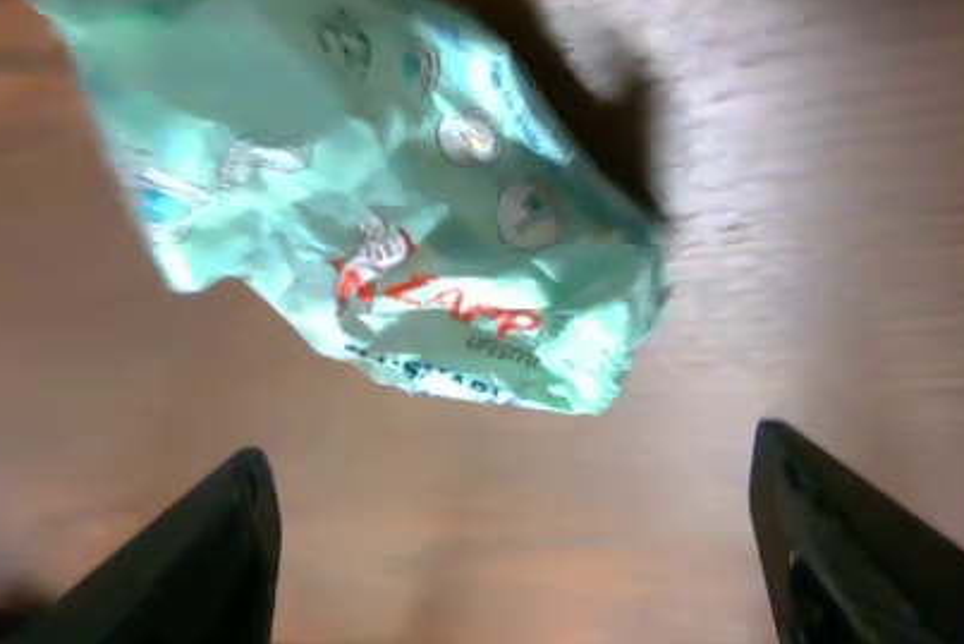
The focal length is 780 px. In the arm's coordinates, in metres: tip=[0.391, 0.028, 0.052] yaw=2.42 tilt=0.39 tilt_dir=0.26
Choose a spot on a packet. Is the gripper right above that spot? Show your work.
Packet: pixel (360, 216)
Going straight down, the gripper lands at: (540, 289)
Gap right in the picture ≈ -0.026 m
Gap up in the picture ≈ 0.013 m
Picture right, in the arm's axes = (cos(yaw), sin(yaw)) = (cos(2.42), sin(2.42)) = (-0.751, 0.661)
Picture up, in the arm's axes = (-sin(yaw), cos(yaw)) = (-0.661, -0.751)
Move = gap right × picture right + gap up × picture up = -0.026 × (-0.751, 0.661) + 0.013 × (-0.661, -0.751) = (0.011, -0.027) m
Target = tip + move = (0.391, 0.028) + (0.011, -0.027) = (0.402, 0.001) m
Distance to move = √(0.011² + (-0.027)²) = 0.029 m
Lined up (within 0.02 m)? 0.029 ≥ 0.02, so no
